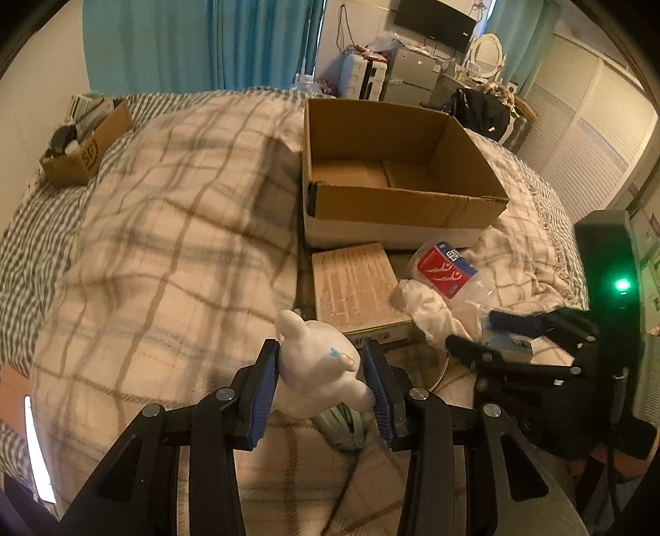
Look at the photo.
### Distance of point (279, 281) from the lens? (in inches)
8.9 inches.

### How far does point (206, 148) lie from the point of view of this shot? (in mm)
262 millimeters.

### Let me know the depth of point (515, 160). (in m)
0.472 meters.

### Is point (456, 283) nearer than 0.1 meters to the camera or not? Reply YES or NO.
NO.

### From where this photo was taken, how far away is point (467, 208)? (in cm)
21.9 centimeters.

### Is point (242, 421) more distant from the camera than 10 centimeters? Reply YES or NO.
NO.

